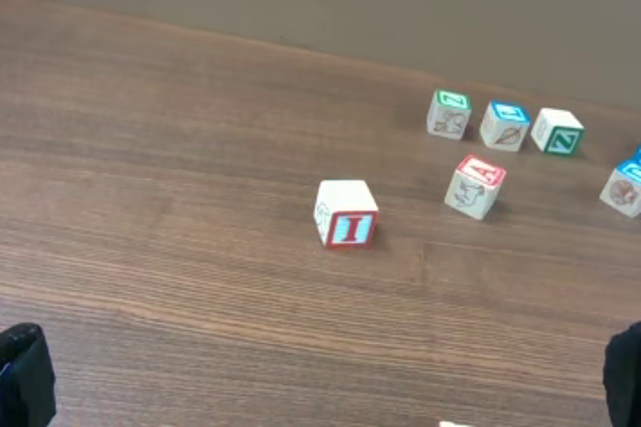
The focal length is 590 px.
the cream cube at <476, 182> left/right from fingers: right by 9.4 cm
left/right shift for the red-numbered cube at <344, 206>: right by 0.2 cm
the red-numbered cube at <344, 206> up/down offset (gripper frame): down by 11.4 cm
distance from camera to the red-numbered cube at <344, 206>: 35.1 cm
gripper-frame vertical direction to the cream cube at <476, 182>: down
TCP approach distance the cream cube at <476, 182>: 28.4 cm
